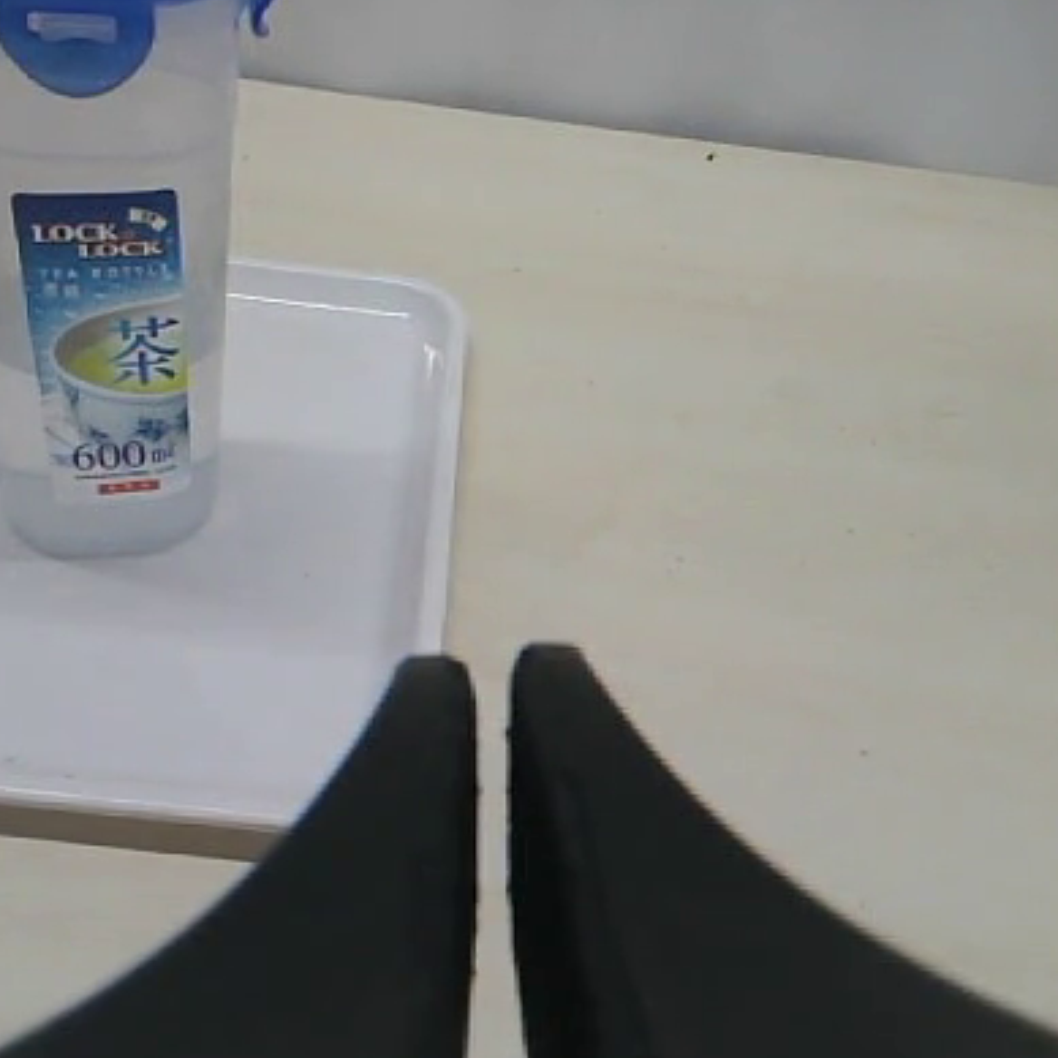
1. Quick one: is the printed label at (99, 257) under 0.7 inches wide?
no
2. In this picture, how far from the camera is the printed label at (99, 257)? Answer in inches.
12
